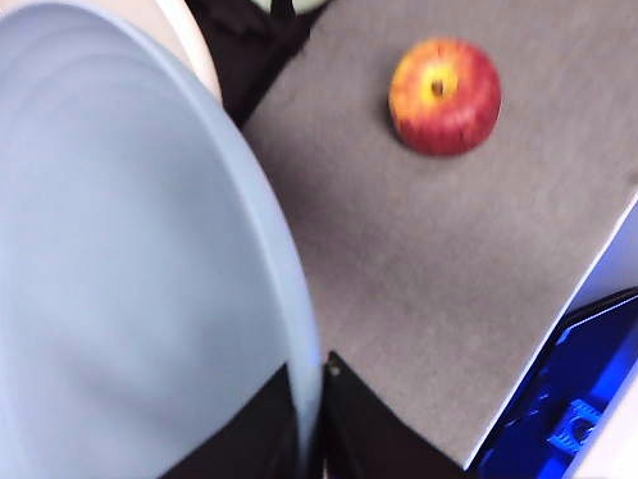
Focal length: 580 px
- Guess how far the blue plate at (86,267) is from the lens. A rough figure will do.
- 19 cm
- Guess how far pixel (593,137) is from the lens. A rough figure will do.
- 38 cm
- Guess how far pixel (267,67) is from the lens. A rough figure will do.
- 43 cm
